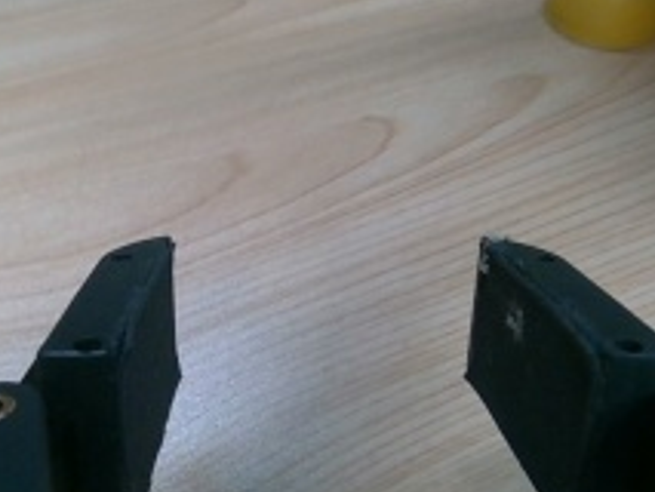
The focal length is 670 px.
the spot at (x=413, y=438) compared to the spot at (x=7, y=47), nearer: The spot at (x=413, y=438).
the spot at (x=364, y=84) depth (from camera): 0.190 metres.
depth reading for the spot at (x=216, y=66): 0.188 metres.
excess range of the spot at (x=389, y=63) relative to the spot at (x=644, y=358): 0.124 metres.
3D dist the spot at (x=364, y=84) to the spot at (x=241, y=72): 0.035 metres.
